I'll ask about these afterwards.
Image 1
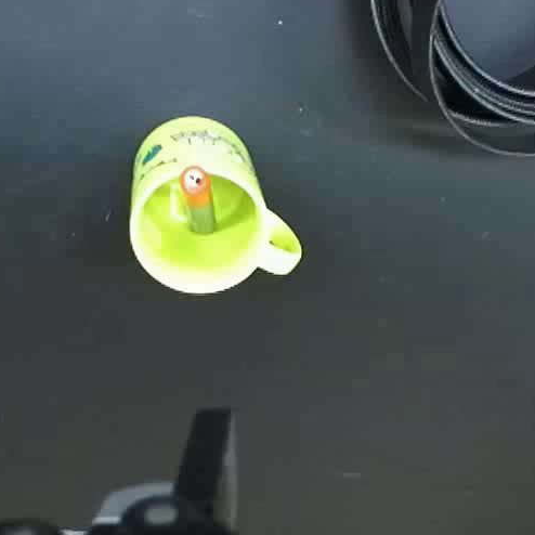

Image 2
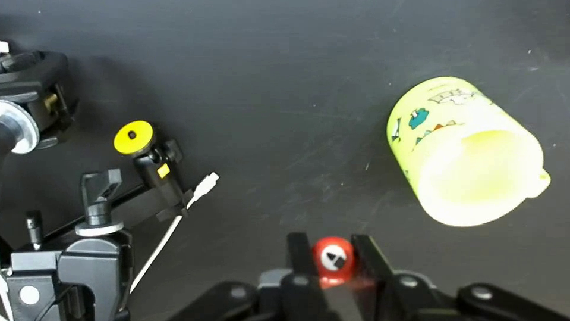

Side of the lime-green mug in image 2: right.
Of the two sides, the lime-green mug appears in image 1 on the left.
